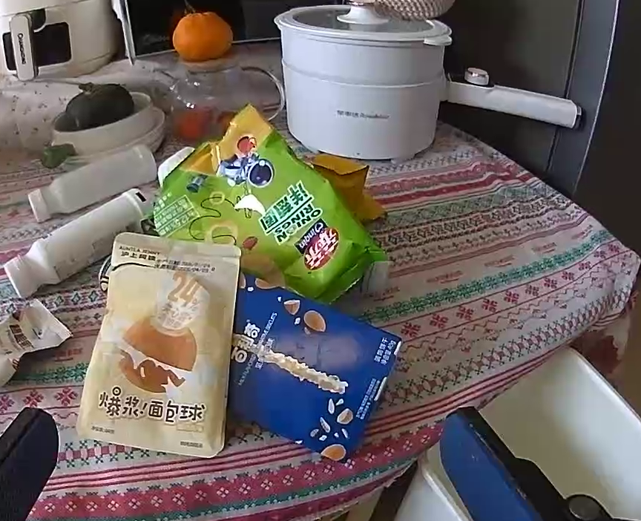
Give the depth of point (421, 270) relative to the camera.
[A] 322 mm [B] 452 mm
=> [B] 452 mm
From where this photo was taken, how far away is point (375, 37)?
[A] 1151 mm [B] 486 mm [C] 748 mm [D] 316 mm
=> [B] 486 mm
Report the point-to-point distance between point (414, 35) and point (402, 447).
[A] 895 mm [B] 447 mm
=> [B] 447 mm
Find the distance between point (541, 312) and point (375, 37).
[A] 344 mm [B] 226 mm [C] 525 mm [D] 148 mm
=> [A] 344 mm
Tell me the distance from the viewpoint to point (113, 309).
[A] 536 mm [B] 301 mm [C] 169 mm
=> [B] 301 mm
